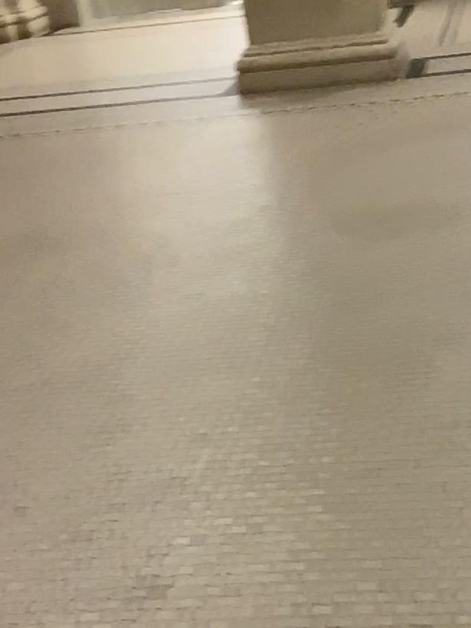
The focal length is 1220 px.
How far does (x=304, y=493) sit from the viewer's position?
2753 mm

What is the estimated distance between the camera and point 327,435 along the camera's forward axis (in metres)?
3.02

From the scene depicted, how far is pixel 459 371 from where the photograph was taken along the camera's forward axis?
3257 millimetres

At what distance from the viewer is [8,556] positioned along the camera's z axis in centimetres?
269

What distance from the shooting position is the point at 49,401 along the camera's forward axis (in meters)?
3.50

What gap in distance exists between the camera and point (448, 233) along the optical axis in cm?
440

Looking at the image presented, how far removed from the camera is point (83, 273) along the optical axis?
4593 millimetres
